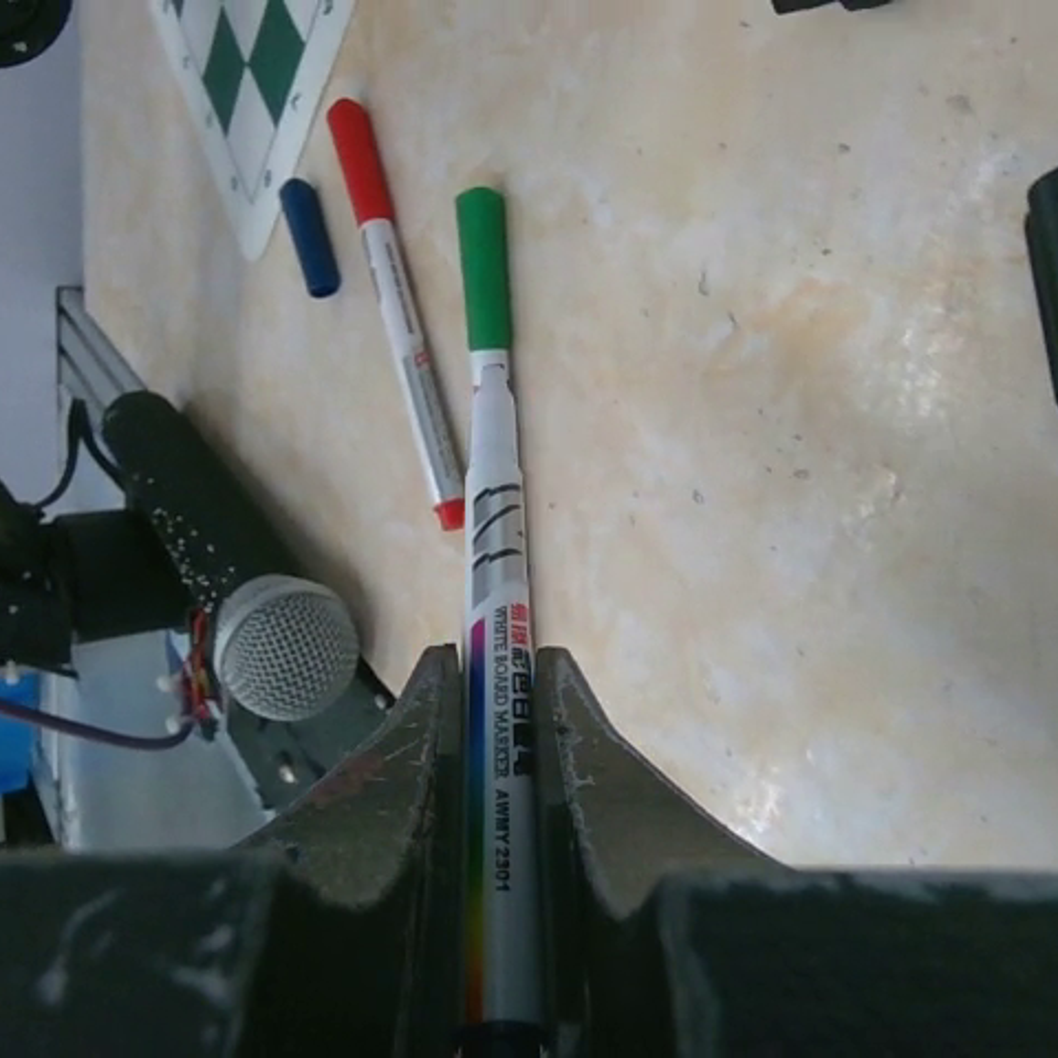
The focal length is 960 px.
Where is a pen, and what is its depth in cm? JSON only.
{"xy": [492, 743], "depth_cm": 10.3}
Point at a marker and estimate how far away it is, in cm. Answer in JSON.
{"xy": [351, 126], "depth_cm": 30.0}
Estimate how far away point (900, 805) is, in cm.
17.9
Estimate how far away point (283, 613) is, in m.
0.33
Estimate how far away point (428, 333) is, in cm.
29.3
